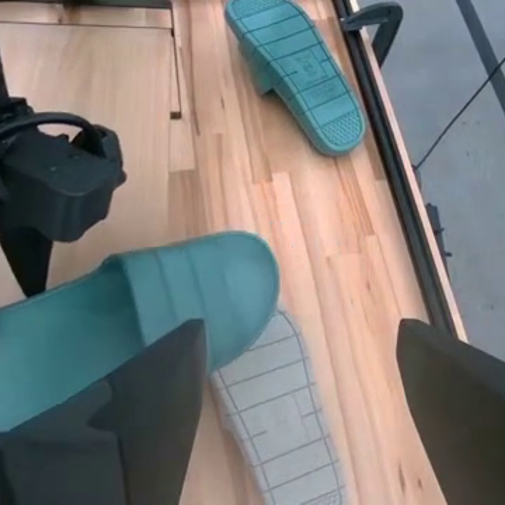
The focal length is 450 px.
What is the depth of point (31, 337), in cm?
31.5
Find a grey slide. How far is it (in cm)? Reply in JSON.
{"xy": [277, 393], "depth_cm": 44.2}
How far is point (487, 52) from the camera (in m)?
1.894
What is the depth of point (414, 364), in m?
0.097
